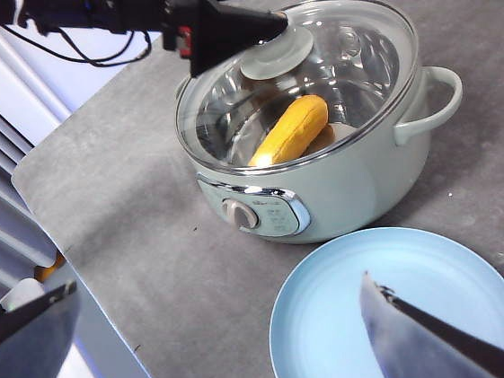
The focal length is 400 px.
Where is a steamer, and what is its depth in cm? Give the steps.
Pixel: (360, 180)
Endpoints: (208, 200), (418, 50)
Size in pixels = √((418 − 208)² + (200 − 50)²) = 258 px
Physical size ≈ 22.7 cm
Distance from the camera = focal length × physical size ÷ size in pixels = 400 × 22.7 ÷ 258 = 35.2 cm
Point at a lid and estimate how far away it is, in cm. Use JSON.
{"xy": [351, 54], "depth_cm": 44.5}
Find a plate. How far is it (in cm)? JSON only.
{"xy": [329, 320], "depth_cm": 37.6}
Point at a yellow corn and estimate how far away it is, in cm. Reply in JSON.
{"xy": [293, 128], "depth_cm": 43.3}
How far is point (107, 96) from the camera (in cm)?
82.2
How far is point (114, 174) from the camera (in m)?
0.66
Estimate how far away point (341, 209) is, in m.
0.37
